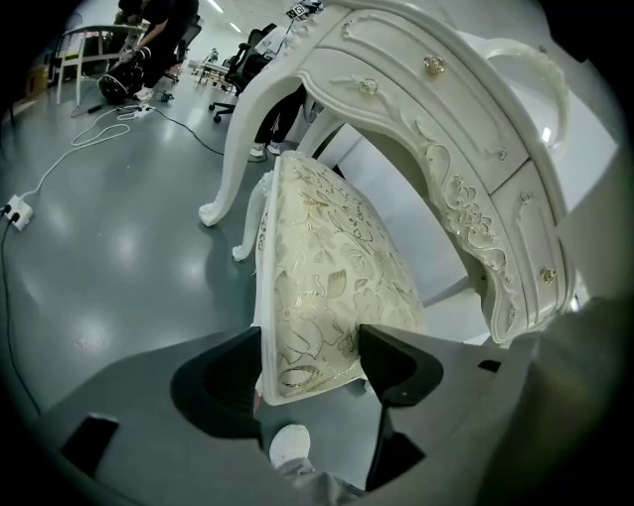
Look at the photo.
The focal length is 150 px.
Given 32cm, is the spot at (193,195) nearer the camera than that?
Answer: No.
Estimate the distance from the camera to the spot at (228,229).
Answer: 51.9cm.
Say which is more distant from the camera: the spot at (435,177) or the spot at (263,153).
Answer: The spot at (263,153).
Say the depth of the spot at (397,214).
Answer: 108.7cm.
